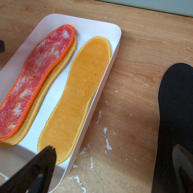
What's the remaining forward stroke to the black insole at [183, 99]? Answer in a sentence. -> To be level with the black insole at [183, 99], the gripper must still advance 11.1 centimetres.
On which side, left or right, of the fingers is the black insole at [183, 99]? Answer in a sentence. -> Compared with the jaws, the black insole at [183, 99] is off to the right.
